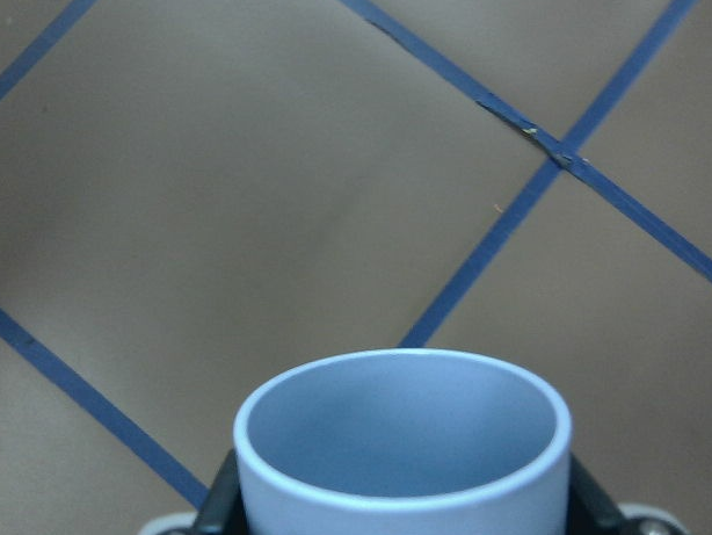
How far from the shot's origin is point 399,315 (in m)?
0.262

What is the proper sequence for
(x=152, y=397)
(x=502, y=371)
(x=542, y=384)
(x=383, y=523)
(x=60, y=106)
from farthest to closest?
(x=60, y=106), (x=152, y=397), (x=542, y=384), (x=502, y=371), (x=383, y=523)

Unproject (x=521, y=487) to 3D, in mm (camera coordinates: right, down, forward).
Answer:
(35, 47, 115)

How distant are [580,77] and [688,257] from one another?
0.107 metres

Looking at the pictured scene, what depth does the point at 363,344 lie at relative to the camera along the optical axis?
259 mm

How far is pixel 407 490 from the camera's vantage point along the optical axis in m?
0.163

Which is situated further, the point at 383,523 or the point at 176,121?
the point at 176,121

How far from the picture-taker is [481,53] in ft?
0.931

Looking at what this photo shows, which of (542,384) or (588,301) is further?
(588,301)

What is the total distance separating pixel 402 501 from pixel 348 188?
185mm

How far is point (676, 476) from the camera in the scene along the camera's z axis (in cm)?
25.4

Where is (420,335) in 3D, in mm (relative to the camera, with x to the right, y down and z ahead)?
(31, 33, 260)

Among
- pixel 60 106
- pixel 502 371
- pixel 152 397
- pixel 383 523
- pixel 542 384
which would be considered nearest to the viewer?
pixel 383 523

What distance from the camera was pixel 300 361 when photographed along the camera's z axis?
0.842ft

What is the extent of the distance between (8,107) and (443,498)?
28.4 cm

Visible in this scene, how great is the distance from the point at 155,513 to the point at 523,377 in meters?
0.181

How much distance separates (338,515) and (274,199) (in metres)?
0.185

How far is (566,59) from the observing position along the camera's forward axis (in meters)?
0.285

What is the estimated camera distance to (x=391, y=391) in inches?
6.45

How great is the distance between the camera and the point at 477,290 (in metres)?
0.265

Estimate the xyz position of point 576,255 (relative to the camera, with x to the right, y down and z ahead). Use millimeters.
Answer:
(110, -6, 269)

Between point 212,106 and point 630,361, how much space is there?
24.3 cm
